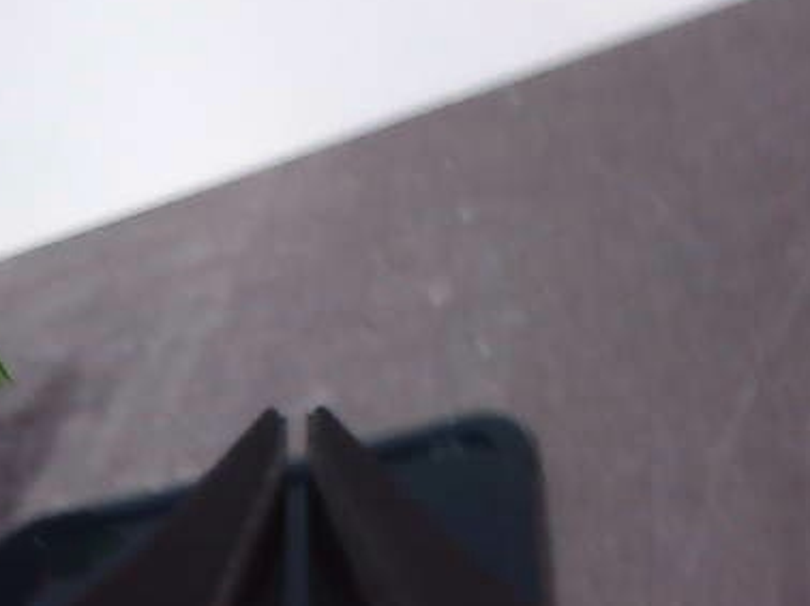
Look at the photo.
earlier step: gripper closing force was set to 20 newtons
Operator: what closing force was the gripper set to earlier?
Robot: it was set to 20 newtons.
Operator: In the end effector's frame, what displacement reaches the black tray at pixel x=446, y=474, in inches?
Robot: Right 2.5 inches, then down 6.9 inches, then forward 8.8 inches
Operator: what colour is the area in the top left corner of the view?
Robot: white
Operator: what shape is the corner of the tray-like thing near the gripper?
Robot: its corner is smoothly rounded rather than sharp.
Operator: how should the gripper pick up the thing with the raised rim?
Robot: close the fingers gently on its rim and lift it slowly so it stays level.
